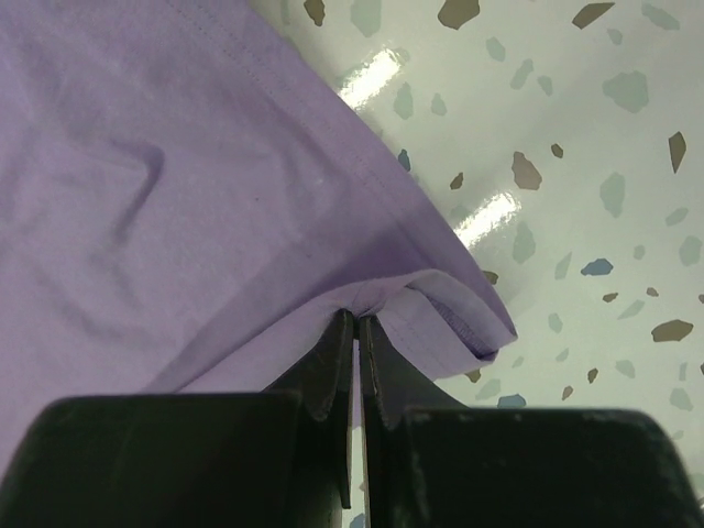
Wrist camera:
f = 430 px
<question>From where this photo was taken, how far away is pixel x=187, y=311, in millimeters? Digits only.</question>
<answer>231</answer>
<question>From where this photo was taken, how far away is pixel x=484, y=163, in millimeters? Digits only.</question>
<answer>209</answer>
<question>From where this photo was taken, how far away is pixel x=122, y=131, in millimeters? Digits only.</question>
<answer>194</answer>
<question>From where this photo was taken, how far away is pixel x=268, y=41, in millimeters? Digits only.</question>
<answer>181</answer>
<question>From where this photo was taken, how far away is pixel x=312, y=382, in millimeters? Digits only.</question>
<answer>86</answer>
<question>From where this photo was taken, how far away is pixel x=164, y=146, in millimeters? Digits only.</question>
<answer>202</answer>
